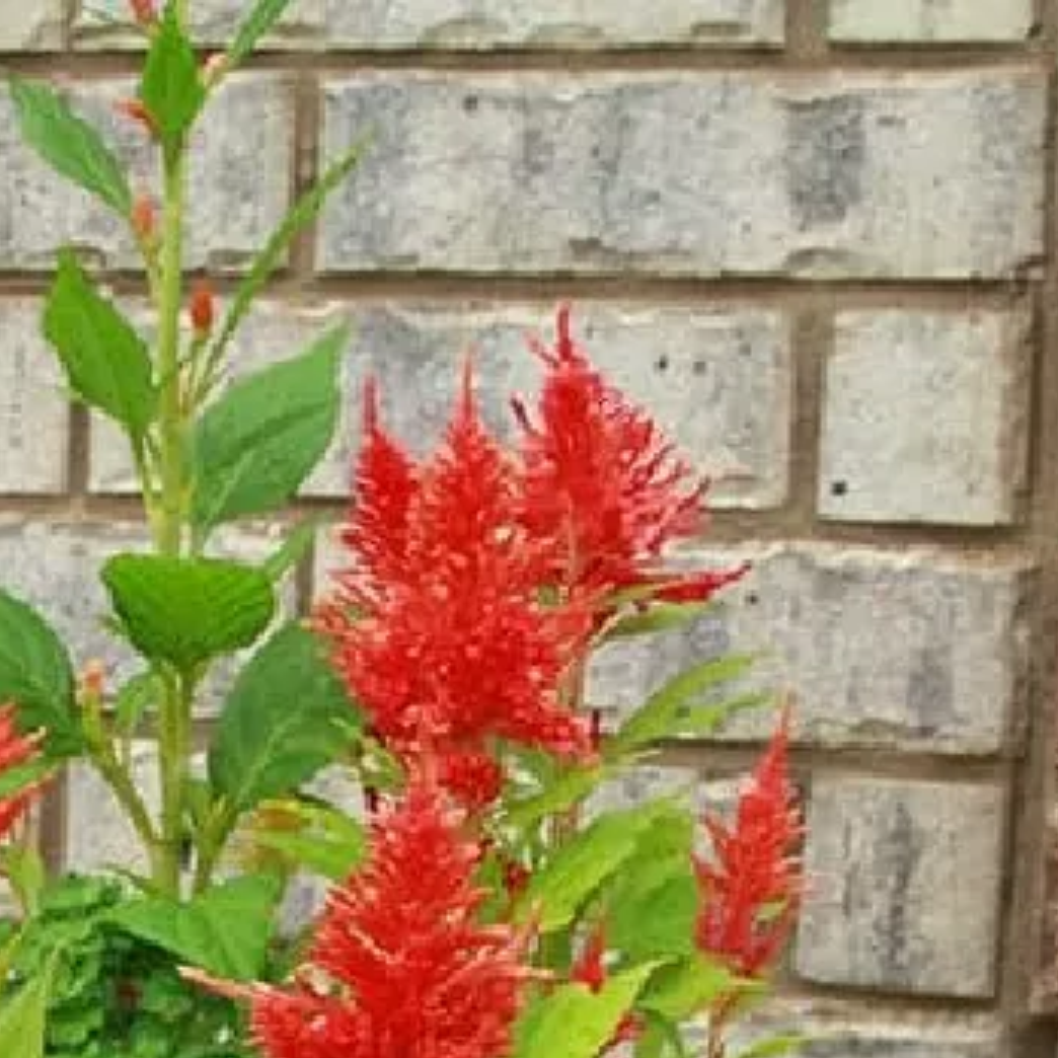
| longest extent of the gray brick at pixel <691, 174> | 210 millimeters |
| the gray brick at pixel <691, 174> distance from the small red flower at pixel <396, 983> | 581 millimeters |
| the small red flower at pixel <396, 983> depth estimate | 820 millimeters |
